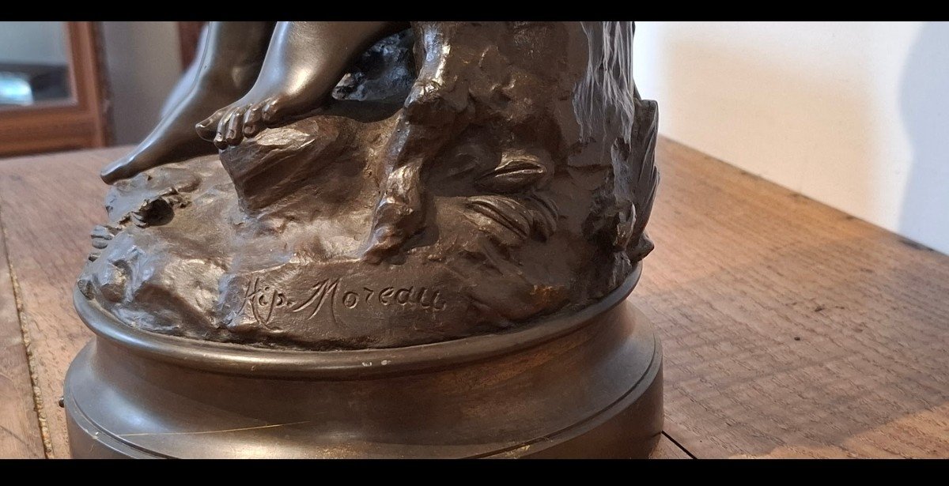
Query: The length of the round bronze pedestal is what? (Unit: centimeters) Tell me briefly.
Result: Somewhere around 19.3 cm.
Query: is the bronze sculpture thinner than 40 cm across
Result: yep
